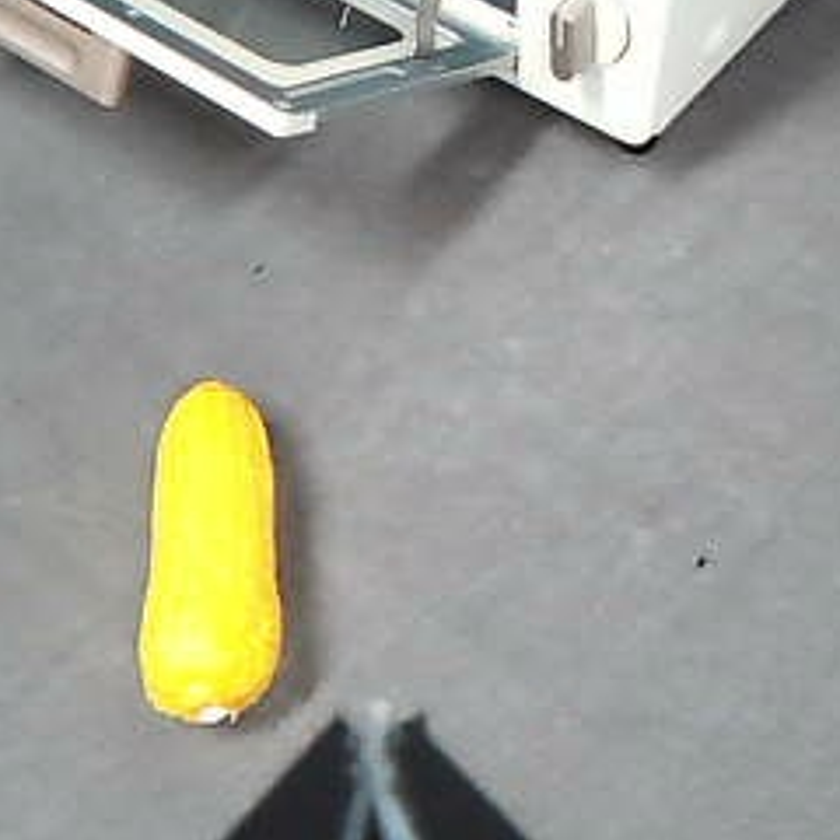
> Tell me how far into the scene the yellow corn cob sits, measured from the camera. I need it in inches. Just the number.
20.2
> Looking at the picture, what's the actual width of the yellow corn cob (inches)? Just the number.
1.6
